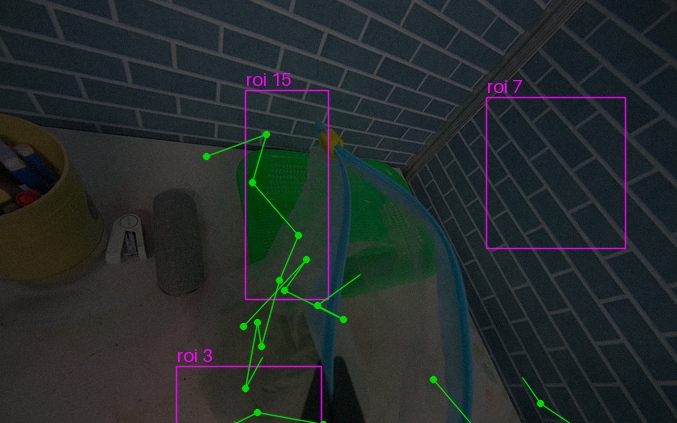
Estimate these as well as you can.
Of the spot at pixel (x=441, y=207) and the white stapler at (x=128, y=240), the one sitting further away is the spot at pixel (x=441, y=207).
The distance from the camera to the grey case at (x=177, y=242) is 35.0 cm.
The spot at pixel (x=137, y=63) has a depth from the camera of 35.5 cm.
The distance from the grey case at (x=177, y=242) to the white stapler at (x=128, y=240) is 6.3 cm.
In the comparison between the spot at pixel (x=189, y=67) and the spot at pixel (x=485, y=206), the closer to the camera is the spot at pixel (x=189, y=67).
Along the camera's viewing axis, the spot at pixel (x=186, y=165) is 45.0 cm out.
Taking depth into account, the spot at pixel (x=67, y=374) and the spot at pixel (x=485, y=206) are 79.7 cm apart.
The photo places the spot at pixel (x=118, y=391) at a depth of 27.6 cm.
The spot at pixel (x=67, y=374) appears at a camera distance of 26.5 cm.
